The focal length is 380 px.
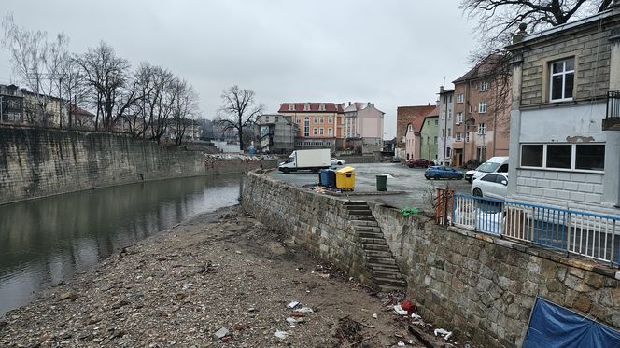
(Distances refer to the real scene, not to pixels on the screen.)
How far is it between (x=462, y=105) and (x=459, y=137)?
3.50 meters

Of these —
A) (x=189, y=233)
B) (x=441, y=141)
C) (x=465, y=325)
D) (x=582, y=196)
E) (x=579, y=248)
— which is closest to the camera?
(x=579, y=248)

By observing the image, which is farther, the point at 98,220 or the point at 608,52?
the point at 98,220

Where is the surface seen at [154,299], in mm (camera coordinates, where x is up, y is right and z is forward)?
(-3421, -4251, 10477)

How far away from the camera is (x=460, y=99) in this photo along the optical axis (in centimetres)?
4247

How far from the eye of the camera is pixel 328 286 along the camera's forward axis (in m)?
11.4

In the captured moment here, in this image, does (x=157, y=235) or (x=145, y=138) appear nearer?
(x=157, y=235)

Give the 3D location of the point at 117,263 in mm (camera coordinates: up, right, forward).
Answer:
(-3372, -7253, 14414)

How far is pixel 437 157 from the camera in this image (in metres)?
48.2

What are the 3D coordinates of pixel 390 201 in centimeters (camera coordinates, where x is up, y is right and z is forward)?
(-104, 301, 1429)

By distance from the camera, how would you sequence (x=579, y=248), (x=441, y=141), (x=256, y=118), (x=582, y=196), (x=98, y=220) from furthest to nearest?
(x=256, y=118), (x=441, y=141), (x=98, y=220), (x=582, y=196), (x=579, y=248)

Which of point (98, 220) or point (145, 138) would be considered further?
point (145, 138)

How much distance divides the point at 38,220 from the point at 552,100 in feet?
85.0

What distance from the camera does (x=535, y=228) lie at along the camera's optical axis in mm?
7586

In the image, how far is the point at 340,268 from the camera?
12844 mm

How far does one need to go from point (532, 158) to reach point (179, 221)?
1955cm

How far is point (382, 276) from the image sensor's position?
11.0m

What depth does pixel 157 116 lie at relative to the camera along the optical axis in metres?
53.4

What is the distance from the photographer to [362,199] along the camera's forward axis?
15.2 meters

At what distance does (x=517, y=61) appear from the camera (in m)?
11.5

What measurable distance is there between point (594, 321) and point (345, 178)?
11518 millimetres

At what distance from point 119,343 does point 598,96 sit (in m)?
12.6

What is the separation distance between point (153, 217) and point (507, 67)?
2223cm
